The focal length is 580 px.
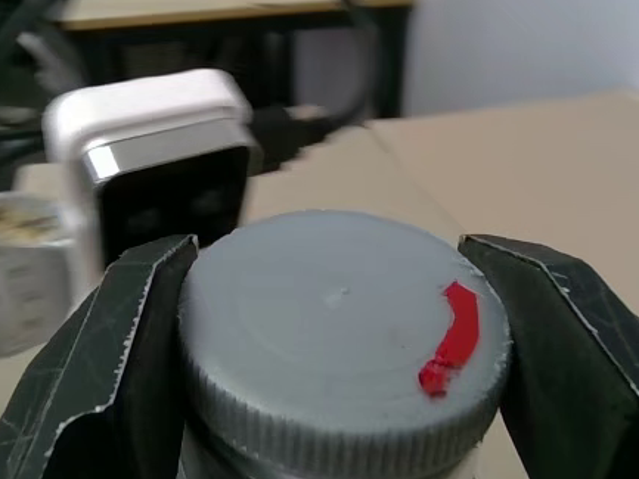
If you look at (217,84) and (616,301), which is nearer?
(616,301)

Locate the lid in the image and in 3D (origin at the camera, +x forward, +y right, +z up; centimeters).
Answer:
[338,342], at (7.5, 0.2, -1.3)

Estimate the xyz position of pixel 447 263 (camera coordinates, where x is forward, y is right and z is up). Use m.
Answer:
(0.089, 0.019, -0.003)

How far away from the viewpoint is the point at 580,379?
68 millimetres

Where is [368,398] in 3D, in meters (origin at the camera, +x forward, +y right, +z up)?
(0.069, 0.006, -0.018)

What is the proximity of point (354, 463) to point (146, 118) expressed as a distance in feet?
0.328

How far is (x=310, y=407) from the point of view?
6.8 cm

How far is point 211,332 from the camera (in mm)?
75

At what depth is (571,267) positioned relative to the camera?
7.7cm

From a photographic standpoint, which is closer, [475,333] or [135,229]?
[475,333]

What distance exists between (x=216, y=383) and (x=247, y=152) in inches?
3.31

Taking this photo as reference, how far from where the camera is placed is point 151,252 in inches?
3.28

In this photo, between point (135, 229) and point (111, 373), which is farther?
point (135, 229)

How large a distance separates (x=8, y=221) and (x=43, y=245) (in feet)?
0.059

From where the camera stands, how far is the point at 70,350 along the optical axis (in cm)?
6.4

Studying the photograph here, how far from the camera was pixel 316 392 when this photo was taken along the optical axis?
6.9 cm

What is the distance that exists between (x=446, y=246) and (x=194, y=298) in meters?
0.040

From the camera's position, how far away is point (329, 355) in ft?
0.240
